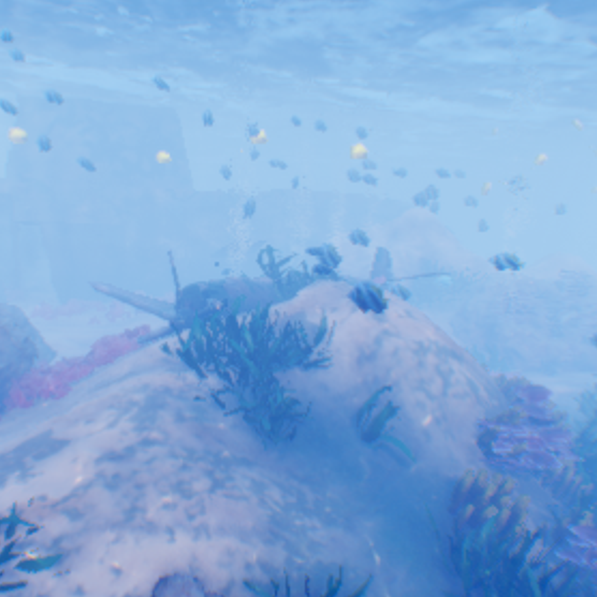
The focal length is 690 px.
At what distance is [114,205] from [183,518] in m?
29.4

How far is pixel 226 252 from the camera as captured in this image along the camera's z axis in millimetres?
36756

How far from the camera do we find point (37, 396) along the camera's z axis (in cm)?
1468

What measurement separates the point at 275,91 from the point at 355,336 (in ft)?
104

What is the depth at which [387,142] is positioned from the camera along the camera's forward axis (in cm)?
6724

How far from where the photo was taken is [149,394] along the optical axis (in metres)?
11.3

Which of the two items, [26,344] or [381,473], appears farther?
[26,344]

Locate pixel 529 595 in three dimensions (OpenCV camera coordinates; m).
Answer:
(2.83, 3.70, 9.46)

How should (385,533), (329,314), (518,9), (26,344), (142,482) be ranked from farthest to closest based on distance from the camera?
1. (518,9)
2. (26,344)
3. (329,314)
4. (385,533)
5. (142,482)

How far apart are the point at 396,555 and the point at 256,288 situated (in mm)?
8659

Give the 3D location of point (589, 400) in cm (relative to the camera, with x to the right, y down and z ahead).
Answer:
(791, 272, 2056)

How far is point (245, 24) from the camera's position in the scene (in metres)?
27.0

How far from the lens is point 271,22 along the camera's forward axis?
26.5m

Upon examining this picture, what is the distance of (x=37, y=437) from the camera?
10.2 metres

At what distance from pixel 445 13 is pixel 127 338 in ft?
54.7

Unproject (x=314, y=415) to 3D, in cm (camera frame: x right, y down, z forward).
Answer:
(19, 197, 1220)

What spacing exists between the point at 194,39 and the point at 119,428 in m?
23.9

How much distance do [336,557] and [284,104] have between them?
1611 inches

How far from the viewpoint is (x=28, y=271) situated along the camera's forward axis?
1554 inches

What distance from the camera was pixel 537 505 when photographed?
12.5 metres

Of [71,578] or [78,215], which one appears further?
[78,215]

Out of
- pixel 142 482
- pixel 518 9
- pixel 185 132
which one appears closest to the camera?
pixel 142 482

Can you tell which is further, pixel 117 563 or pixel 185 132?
pixel 185 132
